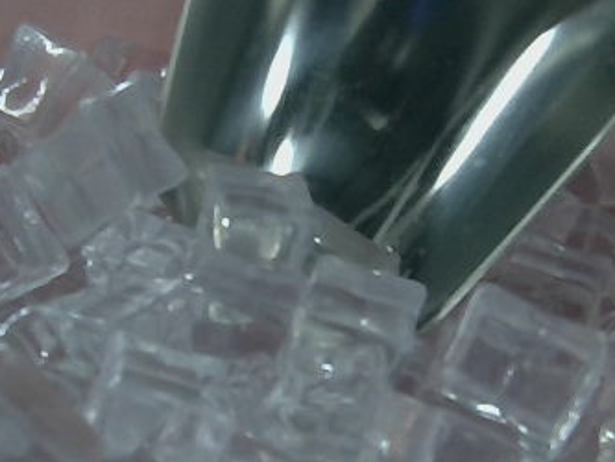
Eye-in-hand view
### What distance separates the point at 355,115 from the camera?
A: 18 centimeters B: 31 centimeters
A

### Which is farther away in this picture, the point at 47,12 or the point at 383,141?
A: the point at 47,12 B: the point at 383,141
A

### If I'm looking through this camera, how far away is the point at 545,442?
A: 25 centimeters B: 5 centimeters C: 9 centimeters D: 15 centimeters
D

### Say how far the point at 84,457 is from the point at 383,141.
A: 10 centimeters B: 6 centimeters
A

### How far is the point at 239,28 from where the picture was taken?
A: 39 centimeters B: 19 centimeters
B

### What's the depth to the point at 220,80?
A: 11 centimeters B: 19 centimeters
B

